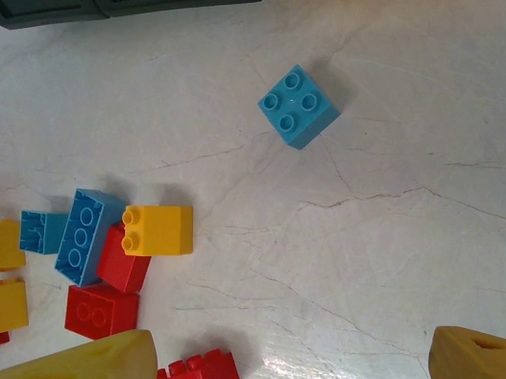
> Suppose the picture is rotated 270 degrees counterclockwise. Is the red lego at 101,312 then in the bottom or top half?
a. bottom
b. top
b
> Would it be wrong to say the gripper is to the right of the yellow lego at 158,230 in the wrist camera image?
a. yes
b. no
b
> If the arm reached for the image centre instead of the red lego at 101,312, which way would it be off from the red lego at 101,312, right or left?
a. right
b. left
a
